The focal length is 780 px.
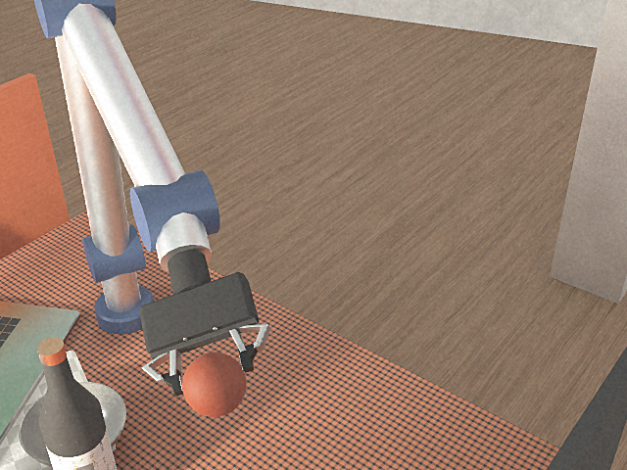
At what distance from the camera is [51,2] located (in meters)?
0.91

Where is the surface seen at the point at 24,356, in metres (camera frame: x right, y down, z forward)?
(-0.481, 0.203, 1.278)

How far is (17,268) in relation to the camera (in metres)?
1.49

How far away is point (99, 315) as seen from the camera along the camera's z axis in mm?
1330

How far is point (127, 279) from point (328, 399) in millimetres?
393

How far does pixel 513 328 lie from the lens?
2244 millimetres

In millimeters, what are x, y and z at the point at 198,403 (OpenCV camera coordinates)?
(-116, 171, 781)

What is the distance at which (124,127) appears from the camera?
90.6cm

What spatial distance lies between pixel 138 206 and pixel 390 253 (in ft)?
5.62

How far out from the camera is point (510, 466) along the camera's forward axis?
1110mm

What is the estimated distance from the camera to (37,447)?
1.12 m

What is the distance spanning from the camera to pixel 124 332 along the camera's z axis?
4.368 feet

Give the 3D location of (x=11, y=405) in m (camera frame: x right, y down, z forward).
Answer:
(-0.470, 0.266, 1.191)

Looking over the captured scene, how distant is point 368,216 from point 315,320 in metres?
0.56

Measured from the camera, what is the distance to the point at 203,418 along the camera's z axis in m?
1.18
